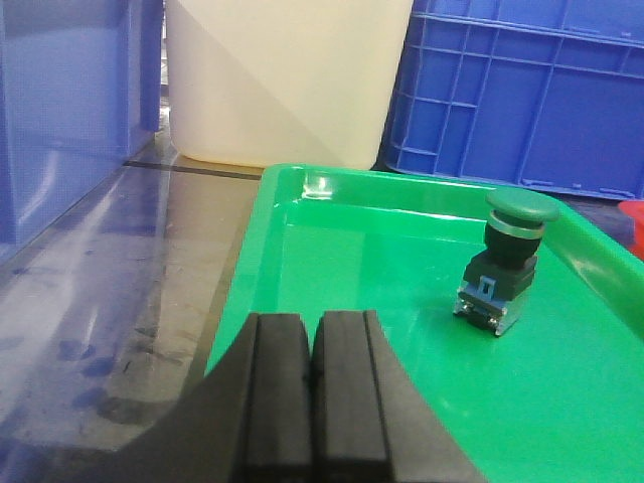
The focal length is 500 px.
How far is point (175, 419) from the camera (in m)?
0.075
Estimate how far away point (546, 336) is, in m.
0.283
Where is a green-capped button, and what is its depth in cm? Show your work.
Pixel: (505, 260)
Edge pixels: (476, 325), (528, 191)
Apparent span = sqrt((528 - 476)**2 + (325 - 191)**2) = 144 px
Real span ~ 8.0 cm
Depth = focal length * real span / apparent span = 500 * 8.0 / 144 = 27.8 cm
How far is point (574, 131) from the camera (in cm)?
52.5
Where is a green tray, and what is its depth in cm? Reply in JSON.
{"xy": [483, 392], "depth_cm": 23.3}
